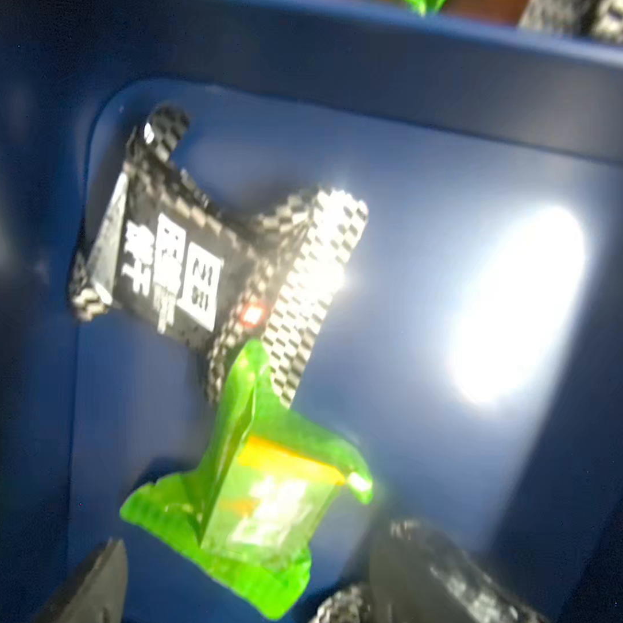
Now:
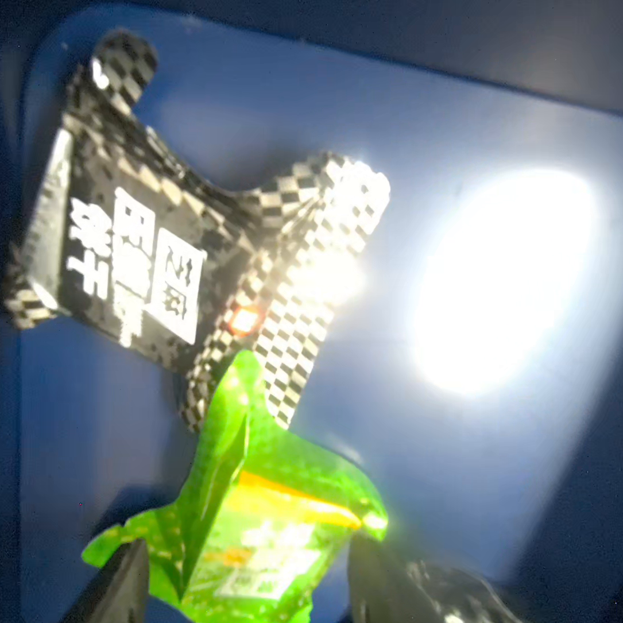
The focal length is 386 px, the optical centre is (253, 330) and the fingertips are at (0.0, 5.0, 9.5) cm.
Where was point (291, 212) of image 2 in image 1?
[287, 231]
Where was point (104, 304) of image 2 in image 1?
[147, 300]
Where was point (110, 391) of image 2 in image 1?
[147, 370]
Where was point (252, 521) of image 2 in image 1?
[257, 474]
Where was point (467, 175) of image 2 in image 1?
[437, 202]
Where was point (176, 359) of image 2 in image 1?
[199, 343]
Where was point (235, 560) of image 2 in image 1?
[244, 509]
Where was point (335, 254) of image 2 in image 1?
[326, 263]
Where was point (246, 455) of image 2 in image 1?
[252, 421]
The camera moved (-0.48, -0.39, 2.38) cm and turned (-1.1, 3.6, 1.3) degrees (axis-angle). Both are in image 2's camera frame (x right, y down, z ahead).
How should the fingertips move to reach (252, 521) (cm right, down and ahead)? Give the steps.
Match in image 1: (257, 474)
Lens distortion: small
With the camera's turn undone = (257, 474) rotated by (1.1, -3.6, -1.3) degrees = (236, 466)
Parallax in y = 466 − 521 = -55 px
Pixels from centre = 466 − 330 = 136 px
Depth = (focal length × move down − pixels from centre × move ahead) / parallax = (386 × (-0.39) − 136 × 2.38) / (-55) = (-150.54 − 323.68) / (-55) = -474.22 / (-55) = 8.6 cm
Right of the camera ≈ 0.0 cm
Down from the camera ≈ 4.0 cm
From the fingertips = (right, down, depth) − fingertips = (0.0, 4.0, 8.6) − (0.0, 5.0, 9.5) = (0.0, -1.0, -0.9) cm
Between the fingers? maybe
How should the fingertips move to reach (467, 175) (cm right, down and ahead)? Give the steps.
Match in image 1: (437, 202)
Lens distortion: small
With the camera's turn undone = (437, 202) rotated by (1.1, -3.6, -1.3) degrees = (406, 194)
Parallax in x = 406 − 467 = -61 px
Pixels from centre = 406 − 253 = 153 px
Depth = (focal length × move right − pixels from centre × move ahead) / parallax = (386 × (-0.48) − 153 × 2.38) / (-61) = (-185.28 − 364.14) / (-61) = -549.42 / (-61) = 9.0 cm
Right of the camera ≈ 5.0 cm
Down from the camera ≈ -3.4 cm
From the fingertips = (right, down, depth) − fingertips = (5.0, -3.4, 9.0) − (0.0, 5.0, 9.5) = (5.0, -8.4, -0.5) cm
Between the fingers? no
